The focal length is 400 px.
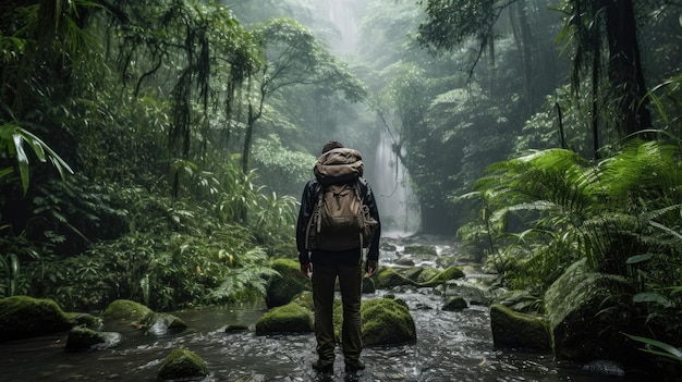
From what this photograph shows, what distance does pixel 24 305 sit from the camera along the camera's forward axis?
14.7 ft

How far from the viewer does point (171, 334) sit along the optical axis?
4824 millimetres

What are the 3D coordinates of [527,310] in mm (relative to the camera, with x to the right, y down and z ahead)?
(2462, 1579, 5219)

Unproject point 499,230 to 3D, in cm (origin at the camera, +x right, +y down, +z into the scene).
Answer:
(251, 62, 626)

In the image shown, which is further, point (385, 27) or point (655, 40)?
point (385, 27)

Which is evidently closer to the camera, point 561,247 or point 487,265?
point 561,247

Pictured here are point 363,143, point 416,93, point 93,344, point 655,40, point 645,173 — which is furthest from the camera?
point 363,143

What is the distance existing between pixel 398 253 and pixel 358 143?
23705mm

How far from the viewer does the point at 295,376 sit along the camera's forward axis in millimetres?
3338

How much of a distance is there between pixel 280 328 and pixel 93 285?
3477 millimetres

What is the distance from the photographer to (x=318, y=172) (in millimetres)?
3402

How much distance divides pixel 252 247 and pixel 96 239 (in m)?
3.42

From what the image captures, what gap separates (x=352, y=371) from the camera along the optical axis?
339 centimetres

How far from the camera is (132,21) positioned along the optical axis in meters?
6.60

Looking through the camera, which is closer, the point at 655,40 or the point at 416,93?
the point at 655,40

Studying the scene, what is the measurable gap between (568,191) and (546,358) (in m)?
1.56

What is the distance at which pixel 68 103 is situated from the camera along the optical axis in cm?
712

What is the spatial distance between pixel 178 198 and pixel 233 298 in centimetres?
378

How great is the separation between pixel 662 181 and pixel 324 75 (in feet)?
64.9

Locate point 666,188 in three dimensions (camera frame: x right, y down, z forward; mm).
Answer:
(2781, -19, 3387)

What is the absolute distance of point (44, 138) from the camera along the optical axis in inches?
277

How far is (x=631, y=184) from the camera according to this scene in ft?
11.0

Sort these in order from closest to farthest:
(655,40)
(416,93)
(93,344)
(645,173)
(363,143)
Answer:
(645,173), (93,344), (655,40), (416,93), (363,143)
